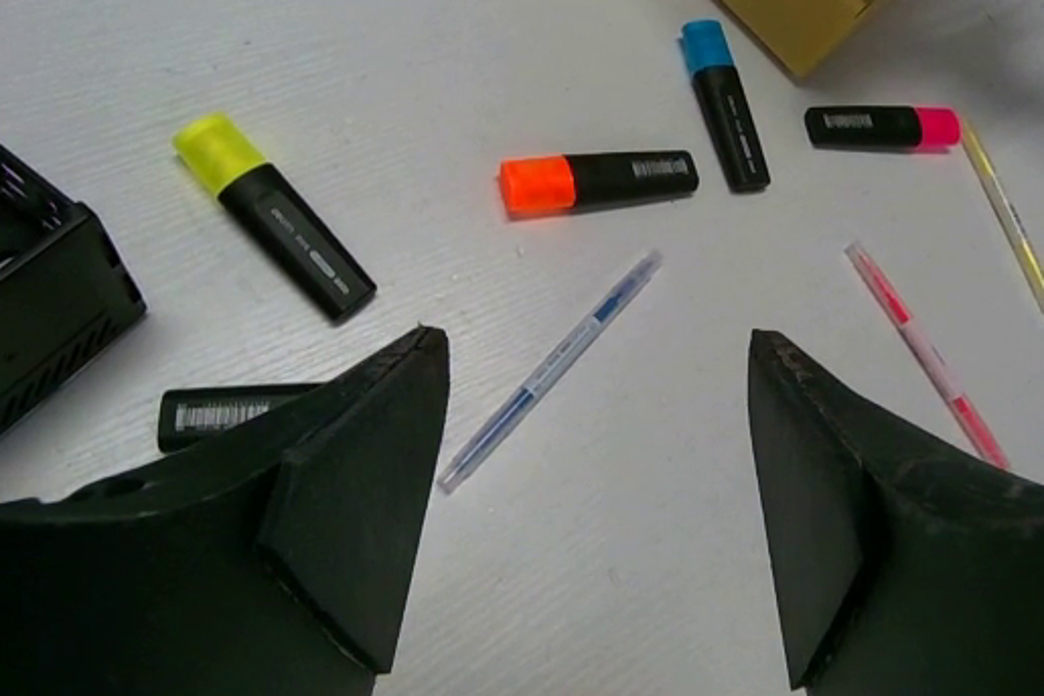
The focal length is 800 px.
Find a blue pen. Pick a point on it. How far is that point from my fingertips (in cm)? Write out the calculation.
Where the fingertips would meet: at (594, 347), depth ~ 14.9 cm
Blue pen: at (552, 368), depth ~ 36.3 cm
Forward = object depth - fingertip depth = 36.3 - 14.9 = 21.4 cm
Right of the fingertips ~ -2.7 cm
Down from the fingertips ~ 3.4 cm
Straight-line distance = sqrt(forward**2 + right**2 + down**2) = sqrt(21.4**2 + (-2.7)**2 + 3.4**2) = 21.8 cm
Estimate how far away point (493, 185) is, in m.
0.394
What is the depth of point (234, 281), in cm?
33.6
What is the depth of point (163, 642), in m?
0.061
